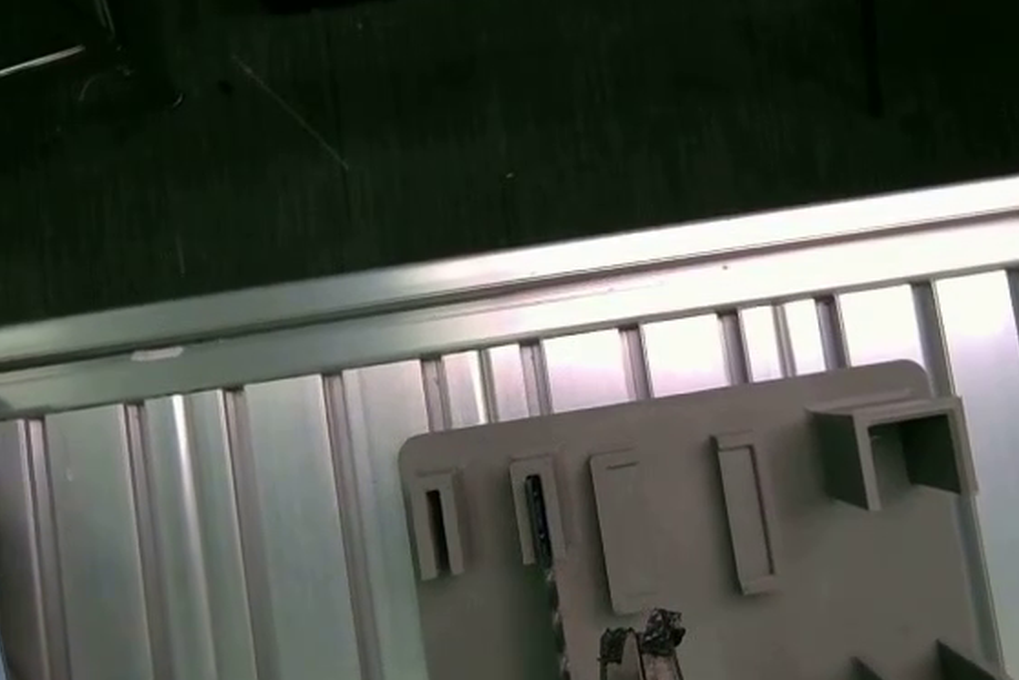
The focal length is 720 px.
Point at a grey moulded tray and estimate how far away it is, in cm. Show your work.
Location: (782, 513)
Endpoints: (427, 648), (964, 564)
Size in the image = √((964 − 427)² + (648 − 564)²) = 544 px
Physical size ≈ 20.8 cm
Depth = focal length × physical size / size in the image = 720 × 20.8 / 544 = 27.5 cm
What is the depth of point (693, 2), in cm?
113.4
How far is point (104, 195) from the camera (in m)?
1.11
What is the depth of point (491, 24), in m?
1.13
